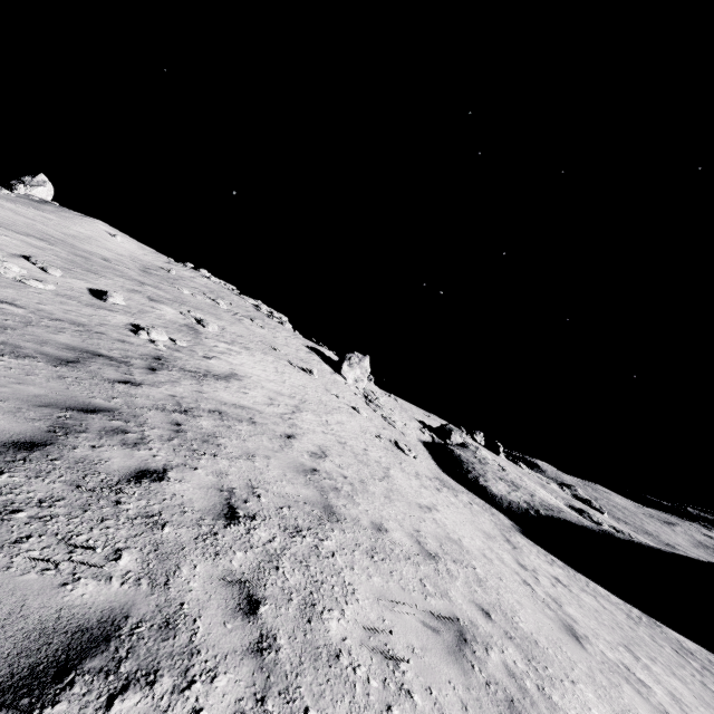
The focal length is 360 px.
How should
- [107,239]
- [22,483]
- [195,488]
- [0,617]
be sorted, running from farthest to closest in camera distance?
[107,239] > [195,488] > [22,483] > [0,617]

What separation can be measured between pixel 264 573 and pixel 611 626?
36.7 ft

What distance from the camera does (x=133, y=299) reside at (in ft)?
54.6

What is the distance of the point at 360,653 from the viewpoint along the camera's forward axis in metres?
3.13

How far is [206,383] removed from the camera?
439 inches

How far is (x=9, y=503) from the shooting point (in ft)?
9.29

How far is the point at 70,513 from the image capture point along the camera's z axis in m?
3.03

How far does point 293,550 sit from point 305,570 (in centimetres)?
33

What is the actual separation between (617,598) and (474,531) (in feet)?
40.5

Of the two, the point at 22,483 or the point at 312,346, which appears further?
the point at 312,346

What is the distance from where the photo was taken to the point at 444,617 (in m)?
4.58

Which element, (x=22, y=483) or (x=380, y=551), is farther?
(x=380, y=551)

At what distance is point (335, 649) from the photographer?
3.00 m

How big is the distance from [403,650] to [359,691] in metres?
0.92

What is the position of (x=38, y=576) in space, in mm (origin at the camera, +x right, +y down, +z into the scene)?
(-2105, 1449, 2359)

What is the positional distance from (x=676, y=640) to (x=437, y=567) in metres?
16.8

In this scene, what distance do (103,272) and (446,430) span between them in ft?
111

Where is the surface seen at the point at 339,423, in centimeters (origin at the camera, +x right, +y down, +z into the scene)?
(-85, 325, 1750)

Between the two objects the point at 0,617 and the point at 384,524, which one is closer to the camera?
the point at 0,617

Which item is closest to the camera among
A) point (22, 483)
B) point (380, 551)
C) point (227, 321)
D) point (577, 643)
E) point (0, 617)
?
point (0, 617)

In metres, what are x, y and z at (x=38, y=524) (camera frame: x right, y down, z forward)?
(-2.46, 1.30, 2.76)

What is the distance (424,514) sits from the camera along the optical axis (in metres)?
9.43

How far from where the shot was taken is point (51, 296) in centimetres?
1141
